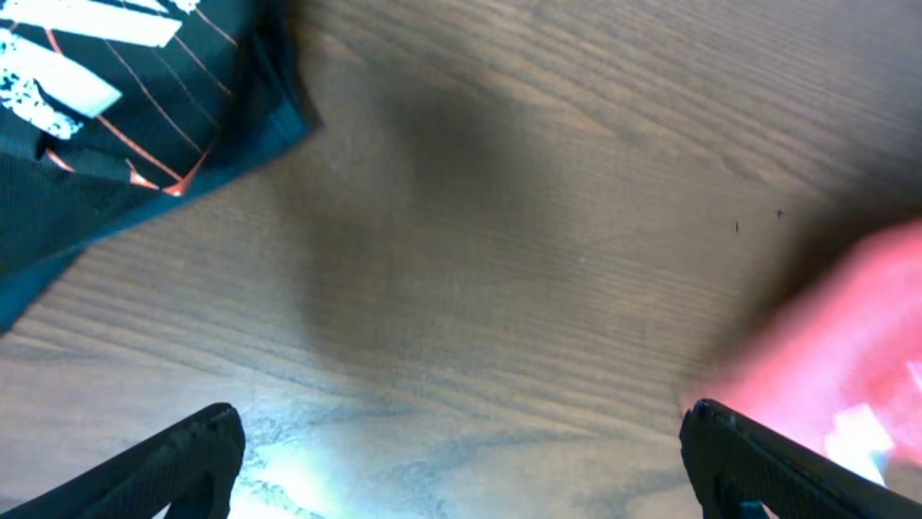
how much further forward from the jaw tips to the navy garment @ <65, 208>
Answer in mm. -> approx. 83 mm
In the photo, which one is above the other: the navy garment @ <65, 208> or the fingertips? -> the navy garment @ <65, 208>
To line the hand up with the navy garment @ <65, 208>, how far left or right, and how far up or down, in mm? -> 140 mm left / 17 mm up
